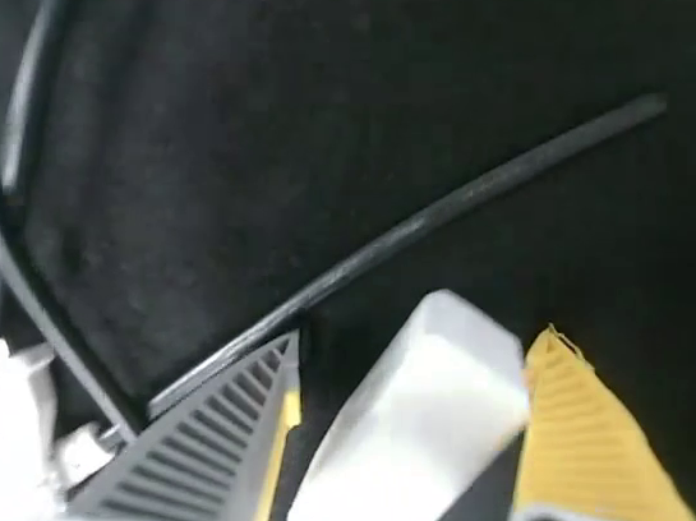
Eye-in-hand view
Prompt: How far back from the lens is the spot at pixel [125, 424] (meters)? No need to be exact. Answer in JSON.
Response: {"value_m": 0.13}

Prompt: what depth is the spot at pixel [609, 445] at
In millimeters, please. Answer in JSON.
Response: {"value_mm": 92}

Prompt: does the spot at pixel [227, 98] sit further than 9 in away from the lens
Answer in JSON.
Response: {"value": false}

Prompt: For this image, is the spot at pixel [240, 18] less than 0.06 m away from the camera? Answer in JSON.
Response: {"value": false}

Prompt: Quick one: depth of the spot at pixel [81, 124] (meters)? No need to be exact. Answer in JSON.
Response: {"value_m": 0.11}

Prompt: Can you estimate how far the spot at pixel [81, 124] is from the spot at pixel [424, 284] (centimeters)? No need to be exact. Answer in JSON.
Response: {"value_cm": 7}

